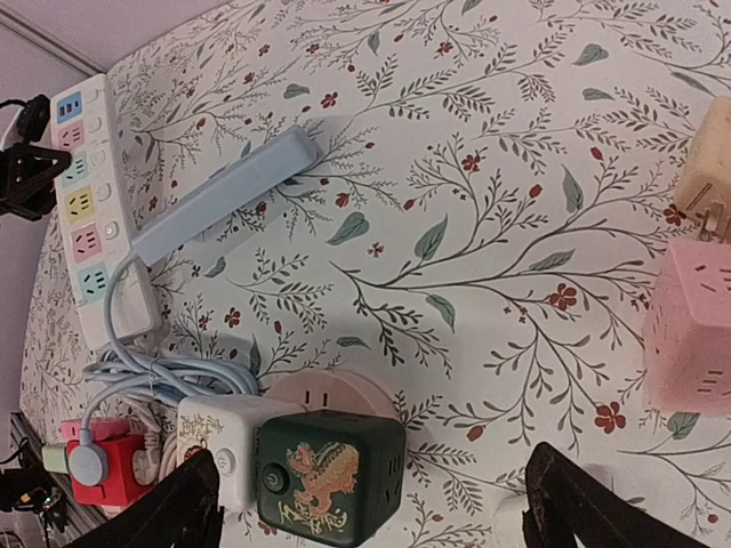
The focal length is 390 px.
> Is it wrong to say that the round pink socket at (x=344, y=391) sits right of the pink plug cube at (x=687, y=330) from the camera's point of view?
yes
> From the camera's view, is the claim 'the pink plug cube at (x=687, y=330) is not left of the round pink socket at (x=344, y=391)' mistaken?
no
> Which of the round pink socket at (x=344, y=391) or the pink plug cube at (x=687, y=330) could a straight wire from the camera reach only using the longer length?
the round pink socket
